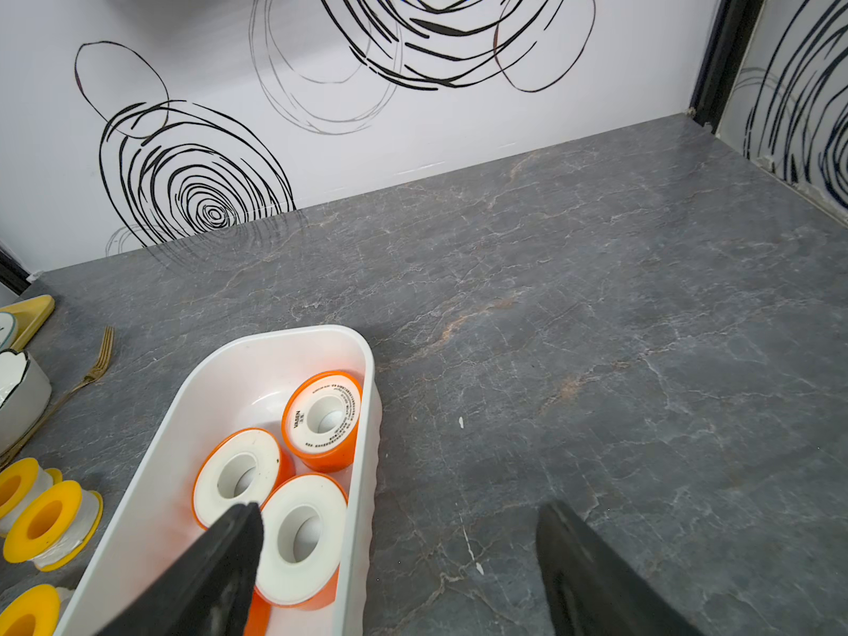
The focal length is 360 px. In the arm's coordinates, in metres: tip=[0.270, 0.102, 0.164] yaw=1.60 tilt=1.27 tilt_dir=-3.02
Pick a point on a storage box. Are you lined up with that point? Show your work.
Storage box: at (208, 396)
Spot straight below the gripper: (479, 616)
Gap right in the picture ≈ -0.198 m
Gap up in the picture ≈ 0.136 m
Picture right, in the arm's axes = (cos(yaw), sin(yaw)) = (cos(1.60), sin(1.60)) = (-0.029, 1.000)
Picture up, in the arm's axes = (-sin(yaw), cos(yaw)) = (-1.000, -0.029)
Move = gap right × picture right + gap up × picture up = -0.198 × (-0.029, 1.000) + 0.136 × (-1.000, -0.029) = (-0.130, -0.202) m
Goal = tip + move = (0.270, 0.102) + (-0.130, -0.202) = (0.140, -0.100) m
Distance to move = √((-0.130)² + (-0.202)²) = 0.240 m
Lined up (within 0.02 m)? 0.240 ≥ 0.02, so no
